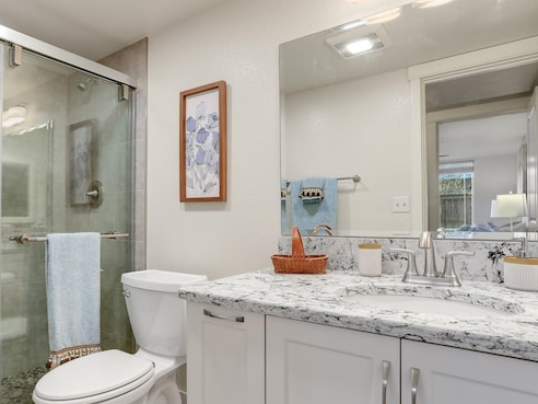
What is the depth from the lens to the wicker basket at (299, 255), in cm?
136.2
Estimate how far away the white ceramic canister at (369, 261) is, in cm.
130.2
